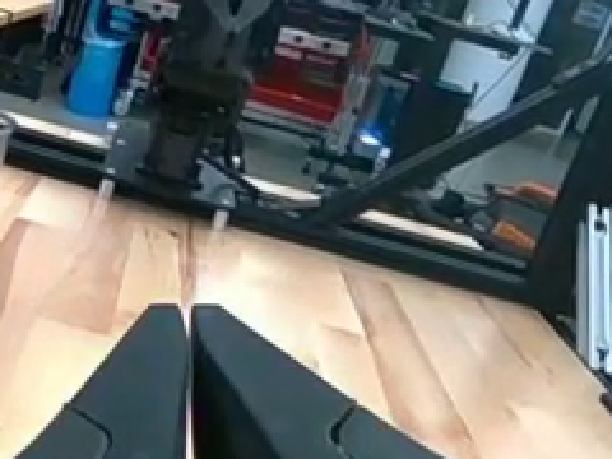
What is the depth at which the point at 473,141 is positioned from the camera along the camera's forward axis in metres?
0.791

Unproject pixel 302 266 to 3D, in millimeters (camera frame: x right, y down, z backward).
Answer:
(-7, 32, -748)

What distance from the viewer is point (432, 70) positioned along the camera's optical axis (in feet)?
14.162

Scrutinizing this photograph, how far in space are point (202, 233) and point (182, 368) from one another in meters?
0.659

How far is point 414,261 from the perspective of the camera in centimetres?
82.9

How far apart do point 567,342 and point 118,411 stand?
759 mm

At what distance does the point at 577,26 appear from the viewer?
4957 mm

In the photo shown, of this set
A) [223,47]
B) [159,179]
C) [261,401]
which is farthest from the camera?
[159,179]

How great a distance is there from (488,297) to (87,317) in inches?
17.36

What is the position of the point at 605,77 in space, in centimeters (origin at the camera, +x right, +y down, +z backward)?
(25.0, -13.2, -78.2)

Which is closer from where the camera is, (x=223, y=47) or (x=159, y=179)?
(x=223, y=47)

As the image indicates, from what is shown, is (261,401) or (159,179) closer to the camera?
(261,401)

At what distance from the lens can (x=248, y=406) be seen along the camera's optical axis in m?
0.078

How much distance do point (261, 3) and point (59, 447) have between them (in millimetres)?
590

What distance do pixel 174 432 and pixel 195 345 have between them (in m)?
0.023

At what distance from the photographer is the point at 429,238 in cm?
87.8

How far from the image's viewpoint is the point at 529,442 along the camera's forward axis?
0.583 m

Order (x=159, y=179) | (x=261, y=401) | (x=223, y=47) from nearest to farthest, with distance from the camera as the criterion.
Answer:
(x=261, y=401) < (x=223, y=47) < (x=159, y=179)

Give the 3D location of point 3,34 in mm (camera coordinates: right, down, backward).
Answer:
(-813, -531, -2113)

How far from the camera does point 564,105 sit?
787mm

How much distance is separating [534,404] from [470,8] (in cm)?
405.1

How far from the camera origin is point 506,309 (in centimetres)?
82.4
